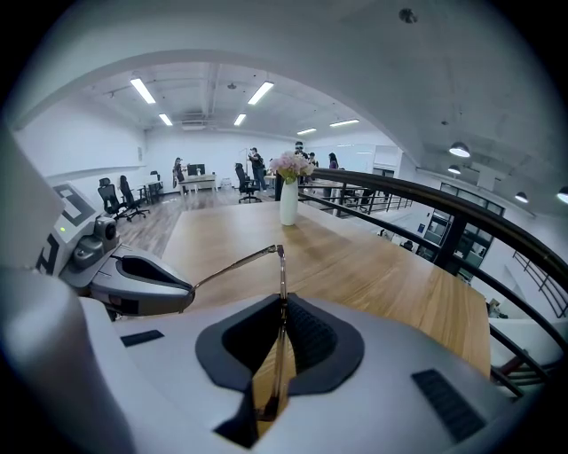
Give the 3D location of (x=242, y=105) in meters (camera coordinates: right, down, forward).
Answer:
(-1.360, -3.967, 3.352)

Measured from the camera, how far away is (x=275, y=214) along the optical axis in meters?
0.692

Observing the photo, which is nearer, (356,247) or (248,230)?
(356,247)

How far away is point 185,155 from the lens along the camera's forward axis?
4.147 m

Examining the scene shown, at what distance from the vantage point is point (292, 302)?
0.311ft

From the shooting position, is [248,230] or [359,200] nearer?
[248,230]

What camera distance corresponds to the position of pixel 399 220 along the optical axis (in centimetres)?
297.2

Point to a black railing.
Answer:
(426,207)

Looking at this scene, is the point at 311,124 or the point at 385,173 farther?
the point at 311,124

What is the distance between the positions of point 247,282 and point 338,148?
566.3 cm

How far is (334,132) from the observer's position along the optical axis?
4.344m

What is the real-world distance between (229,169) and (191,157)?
162.4cm

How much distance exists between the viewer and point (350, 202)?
10.059 ft

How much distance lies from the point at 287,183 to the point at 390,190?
0.476 metres

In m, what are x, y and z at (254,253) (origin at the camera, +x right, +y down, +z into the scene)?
(-0.087, 0.072, 0.376)

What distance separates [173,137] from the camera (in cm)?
369.0

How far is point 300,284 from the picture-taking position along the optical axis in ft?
0.923

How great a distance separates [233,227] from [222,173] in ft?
18.038
